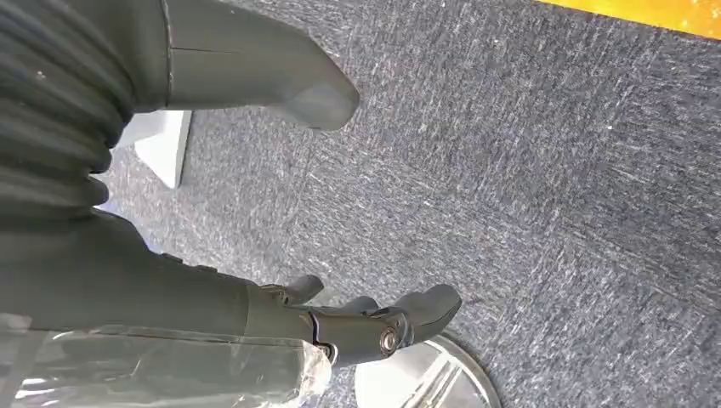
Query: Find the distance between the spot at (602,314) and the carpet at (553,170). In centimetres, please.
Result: roughly 20.1 centimetres
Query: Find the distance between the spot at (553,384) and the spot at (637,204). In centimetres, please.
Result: roughly 28.3 centimetres
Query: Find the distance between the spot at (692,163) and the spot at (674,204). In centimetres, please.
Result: roughly 4.9 centimetres
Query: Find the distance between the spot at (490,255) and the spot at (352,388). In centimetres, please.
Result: roughly 40.9 centimetres
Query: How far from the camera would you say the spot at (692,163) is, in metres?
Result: 0.410 metres from the camera.
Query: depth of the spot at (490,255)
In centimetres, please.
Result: It's roughly 54.4 centimetres from the lens.
